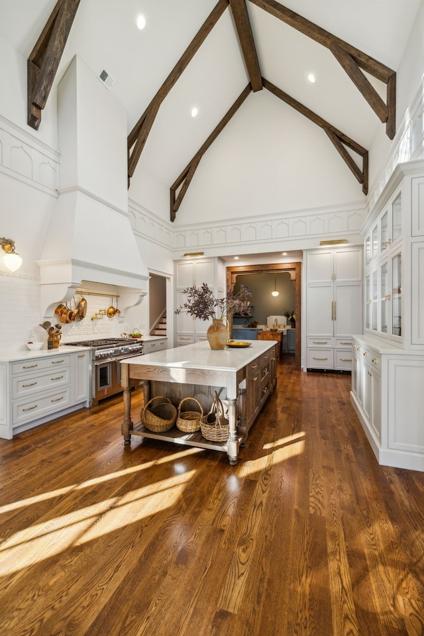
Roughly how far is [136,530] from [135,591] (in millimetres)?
381

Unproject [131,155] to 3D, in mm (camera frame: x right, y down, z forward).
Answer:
(-1503, -3037, 5426)

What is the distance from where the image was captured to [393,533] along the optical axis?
161cm

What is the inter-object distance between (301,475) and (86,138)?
4.84 metres

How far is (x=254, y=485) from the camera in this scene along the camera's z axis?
206 centimetres

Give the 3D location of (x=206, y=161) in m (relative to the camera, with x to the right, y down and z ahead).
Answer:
(-0.14, -3.92, 7.30)

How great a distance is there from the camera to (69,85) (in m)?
3.90

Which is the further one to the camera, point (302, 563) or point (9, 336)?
point (9, 336)

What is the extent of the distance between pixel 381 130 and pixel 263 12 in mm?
2732

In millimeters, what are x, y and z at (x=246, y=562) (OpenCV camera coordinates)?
(169, 1187, 1409)

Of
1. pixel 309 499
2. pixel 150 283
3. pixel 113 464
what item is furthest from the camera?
pixel 150 283

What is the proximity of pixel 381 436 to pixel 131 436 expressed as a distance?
227cm

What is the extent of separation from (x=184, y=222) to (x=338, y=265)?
3.93 m

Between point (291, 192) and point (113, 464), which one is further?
point (291, 192)

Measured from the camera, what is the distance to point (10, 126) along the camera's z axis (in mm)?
3434

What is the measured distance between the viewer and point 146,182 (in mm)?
6395

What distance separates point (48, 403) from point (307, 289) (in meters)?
5.47

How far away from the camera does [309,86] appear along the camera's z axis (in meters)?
5.37

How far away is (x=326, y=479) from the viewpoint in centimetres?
215

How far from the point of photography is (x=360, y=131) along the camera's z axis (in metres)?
5.32

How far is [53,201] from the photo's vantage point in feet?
13.3

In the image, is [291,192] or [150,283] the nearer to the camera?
[291,192]

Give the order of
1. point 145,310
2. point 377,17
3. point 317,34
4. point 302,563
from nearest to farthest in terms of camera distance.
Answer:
point 302,563
point 377,17
point 317,34
point 145,310
